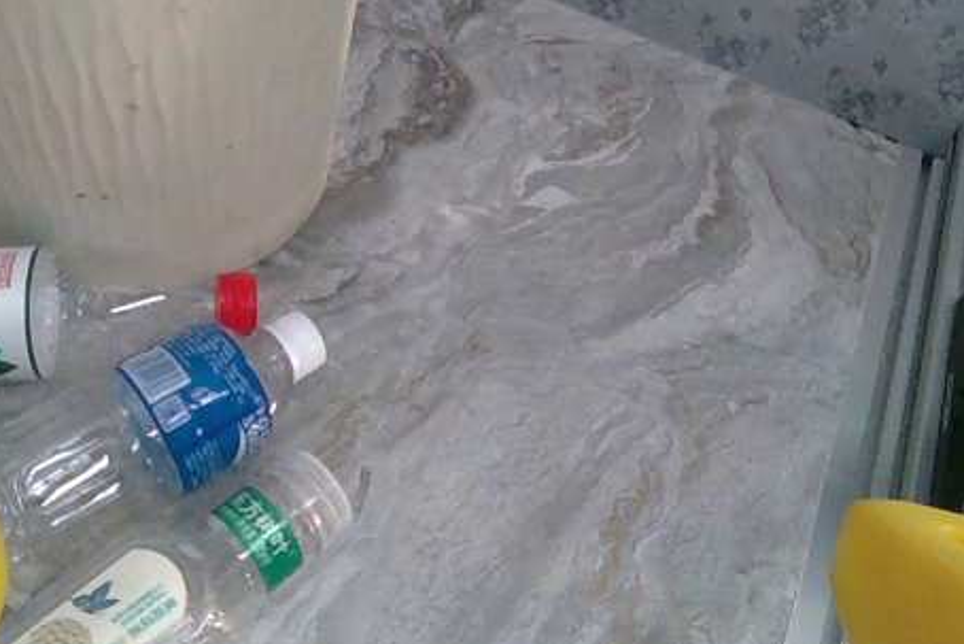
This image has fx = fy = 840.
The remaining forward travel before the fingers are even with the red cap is twenty-eight centimetres.
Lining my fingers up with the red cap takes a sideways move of nine centimetres to the left.
